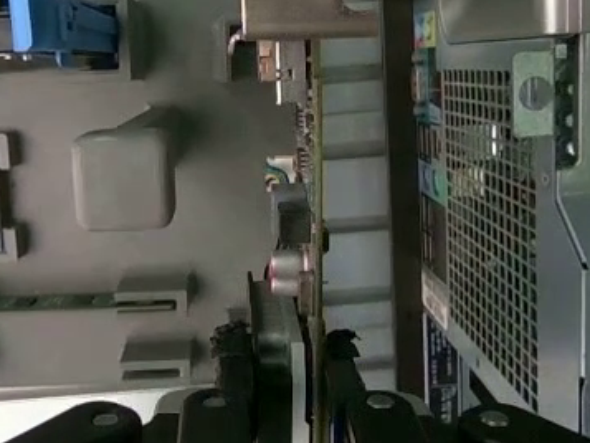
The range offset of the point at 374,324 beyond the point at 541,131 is 176 mm.
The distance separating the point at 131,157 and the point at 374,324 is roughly 213 mm.
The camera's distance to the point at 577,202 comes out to 192 mm.
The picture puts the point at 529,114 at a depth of 187 mm.
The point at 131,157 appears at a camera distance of 186 mm.
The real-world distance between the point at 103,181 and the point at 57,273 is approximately 168 mm.
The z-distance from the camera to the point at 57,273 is 335 mm.
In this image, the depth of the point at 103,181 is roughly 187 mm.
